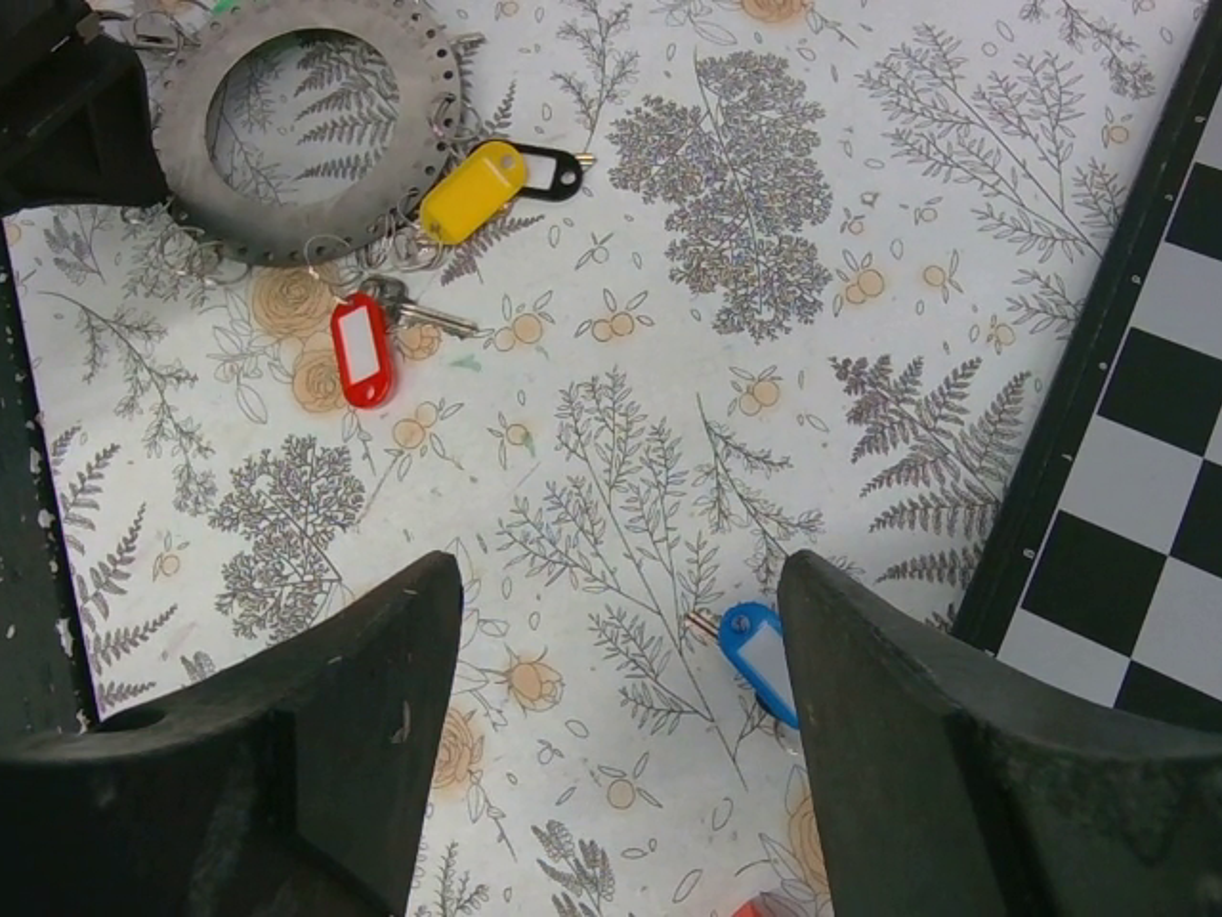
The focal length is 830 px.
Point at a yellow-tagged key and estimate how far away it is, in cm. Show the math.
Location: (482, 182)
Opposite edges: (428, 234), (518, 151)
Size in pixels = √((518 − 428)² + (234 − 151)²) = 122 px
Actual size ≈ 4.9 cm
Distance = focal length × actual size ÷ size in pixels = 830 × 4.9 ÷ 122 = 33.3 cm
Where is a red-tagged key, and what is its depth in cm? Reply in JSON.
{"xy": [359, 316], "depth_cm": 32.4}
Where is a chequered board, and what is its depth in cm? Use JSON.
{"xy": [1219, 597], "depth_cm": 25.4}
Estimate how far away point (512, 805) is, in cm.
27.6
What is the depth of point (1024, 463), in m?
0.273
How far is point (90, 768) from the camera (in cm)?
4.8
